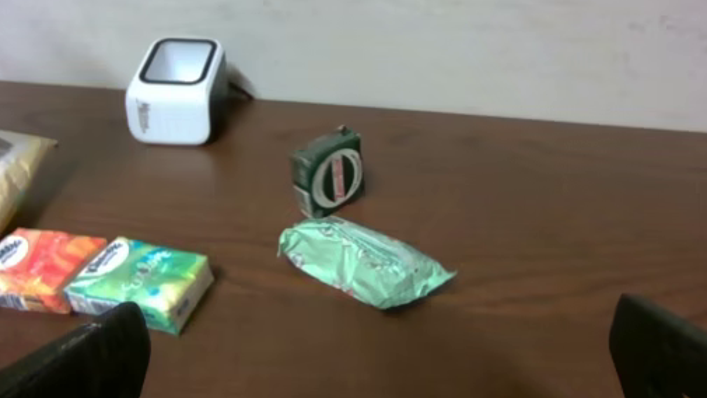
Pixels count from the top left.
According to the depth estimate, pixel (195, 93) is 467 mm from the camera.
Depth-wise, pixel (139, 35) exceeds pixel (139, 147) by 78 mm.
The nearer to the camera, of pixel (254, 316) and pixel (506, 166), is pixel (254, 316).
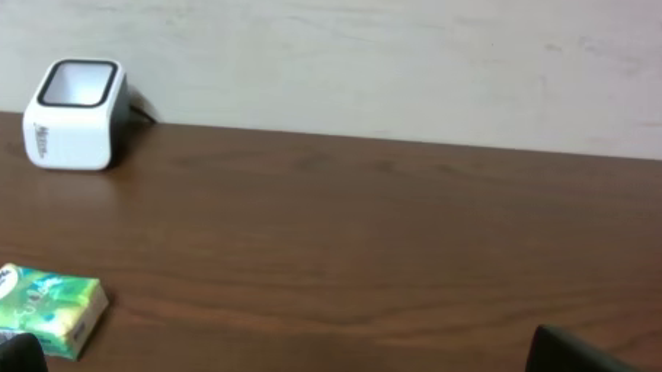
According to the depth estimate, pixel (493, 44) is 555 mm from the camera.
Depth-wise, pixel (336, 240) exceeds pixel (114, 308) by 99 mm.
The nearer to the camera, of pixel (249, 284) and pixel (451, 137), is pixel (249, 284).
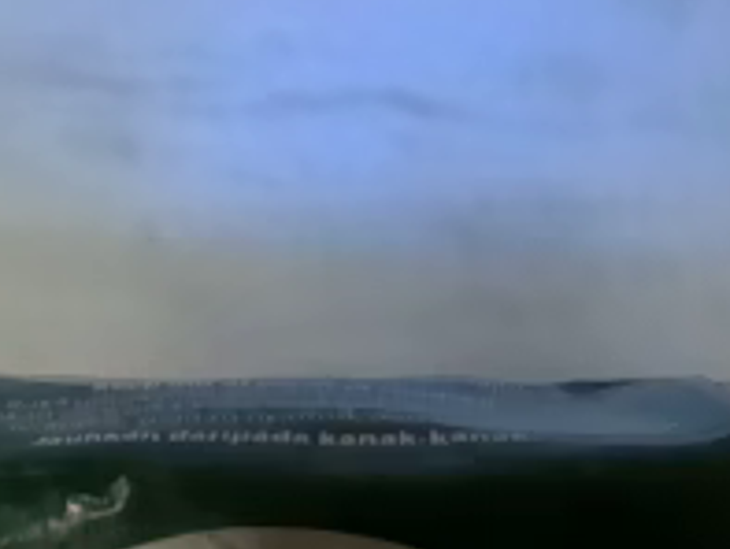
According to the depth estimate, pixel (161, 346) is 186 mm from the camera.
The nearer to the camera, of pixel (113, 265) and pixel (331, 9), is pixel (331, 9).
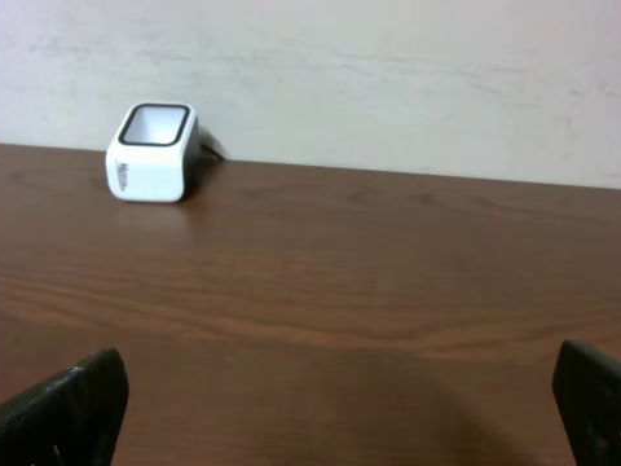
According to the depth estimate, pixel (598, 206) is 515 mm from the camera.
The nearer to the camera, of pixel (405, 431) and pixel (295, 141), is pixel (405, 431).
